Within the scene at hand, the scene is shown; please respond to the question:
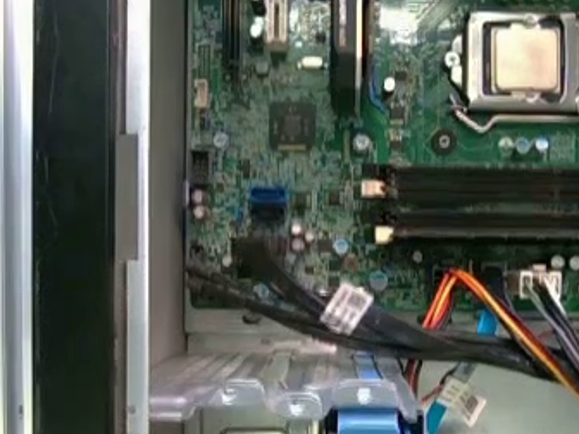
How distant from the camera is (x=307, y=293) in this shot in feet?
0.844

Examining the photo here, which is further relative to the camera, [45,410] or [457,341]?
[457,341]

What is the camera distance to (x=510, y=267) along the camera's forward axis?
1.016 ft

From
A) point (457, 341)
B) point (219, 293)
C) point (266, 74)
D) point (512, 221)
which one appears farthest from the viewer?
point (266, 74)

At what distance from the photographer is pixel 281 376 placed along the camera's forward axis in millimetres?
218

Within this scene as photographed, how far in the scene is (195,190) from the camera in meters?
0.322

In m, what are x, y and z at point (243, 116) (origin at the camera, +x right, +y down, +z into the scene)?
(-0.021, -0.047, 0.330)

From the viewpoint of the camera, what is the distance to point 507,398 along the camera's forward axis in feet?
1.075

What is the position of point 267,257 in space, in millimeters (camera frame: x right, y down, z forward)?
(-8, 16, 268)

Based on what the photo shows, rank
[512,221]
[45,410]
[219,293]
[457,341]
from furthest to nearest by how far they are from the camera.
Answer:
[512,221] → [219,293] → [457,341] → [45,410]

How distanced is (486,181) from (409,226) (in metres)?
0.043

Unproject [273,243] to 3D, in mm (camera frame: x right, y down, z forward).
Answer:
(-7, 13, 319)

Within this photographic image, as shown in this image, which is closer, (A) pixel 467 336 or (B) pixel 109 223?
(B) pixel 109 223

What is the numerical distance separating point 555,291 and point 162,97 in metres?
0.189

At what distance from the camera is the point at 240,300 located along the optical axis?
274mm

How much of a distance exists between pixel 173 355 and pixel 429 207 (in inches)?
5.31

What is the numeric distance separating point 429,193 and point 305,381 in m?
0.141

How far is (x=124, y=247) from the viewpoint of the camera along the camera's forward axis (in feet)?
0.569

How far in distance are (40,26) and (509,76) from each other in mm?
219

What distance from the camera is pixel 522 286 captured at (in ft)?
0.960

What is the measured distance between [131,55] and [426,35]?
188 millimetres

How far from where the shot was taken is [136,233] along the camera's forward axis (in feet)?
0.573

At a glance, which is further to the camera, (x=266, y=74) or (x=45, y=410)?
(x=266, y=74)
